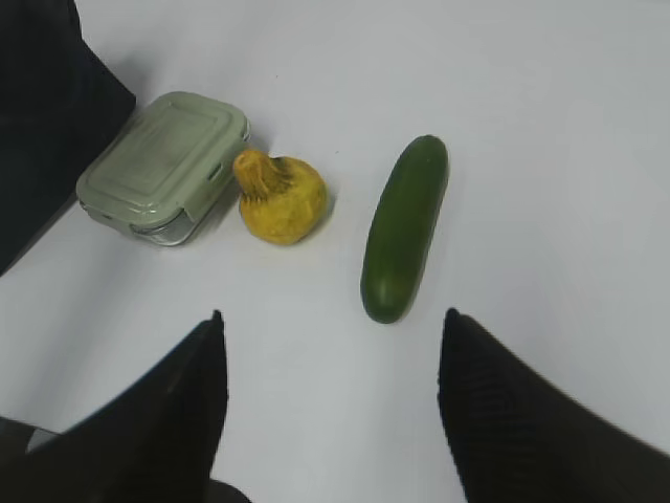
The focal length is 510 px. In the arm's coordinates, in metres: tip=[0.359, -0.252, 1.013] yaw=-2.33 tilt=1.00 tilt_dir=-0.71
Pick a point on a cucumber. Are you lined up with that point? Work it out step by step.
Cucumber: at (404, 225)
Spot straight below the gripper: (359, 483)
Gap right in the picture: about 0.044 m
Gap up in the picture: about 0.173 m
Picture right, in the arm's axes = (cos(yaw), sin(yaw)) = (cos(-2.33), sin(-2.33)) = (-0.688, -0.725)
Picture up, in the arm's axes = (-sin(yaw), cos(yaw)) = (0.725, -0.688)
Move = gap right * picture right + gap up * picture up = 0.044 * (-0.688, -0.725) + 0.173 * (0.725, -0.688) = (0.095, -0.151) m
New position = tip + move = (0.359, -0.252) + (0.095, -0.151) = (0.454, -0.403) m
Length of the move = sqrt(0.095^2 + (-0.151)^2) = 0.178 m
Lined up (within 0.02 m)? 0.178 >= 0.02, so no
